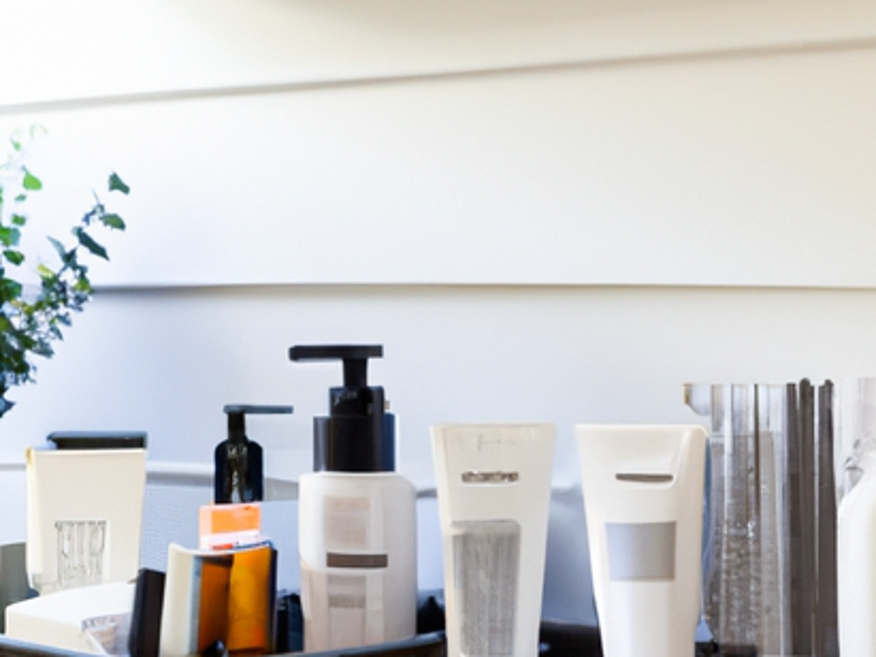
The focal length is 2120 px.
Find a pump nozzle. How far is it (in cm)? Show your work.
Location: (352, 412)
Edges: (337, 346), (363, 470)
Size in the image = sqrt((363 - 337)^2 + (470 - 346)^2) = 127 px
Real size: about 6.7 cm
Distance = focal length * real size / size in the image = 2120 * 6.7 / 127 = 111.8 cm
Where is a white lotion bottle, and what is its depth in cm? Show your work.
Location: (357, 517)
Edges: (348, 346), (361, 645)
Size in the image = sqrt((361 - 348)^2 + (645 - 346)^2) = 299 px
Real size: about 15.9 cm
Distance = focal length * real size / size in the image = 2120 * 15.9 / 299 = 112.7 cm
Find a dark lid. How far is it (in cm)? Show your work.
Location: (99, 440)
Edges: (47, 438), (148, 440)
Size in the image = sqrt((148 - 47)^2 + (440 - 438)^2) = 101 px
Real size: about 5.9 cm
Distance = focal length * real size / size in the image = 2120 * 5.9 / 101 = 123.8 cm
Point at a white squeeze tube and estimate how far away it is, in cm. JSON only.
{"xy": [646, 559], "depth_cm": 107.2}
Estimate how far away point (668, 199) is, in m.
1.22
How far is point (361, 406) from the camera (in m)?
1.13
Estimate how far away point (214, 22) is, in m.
1.36
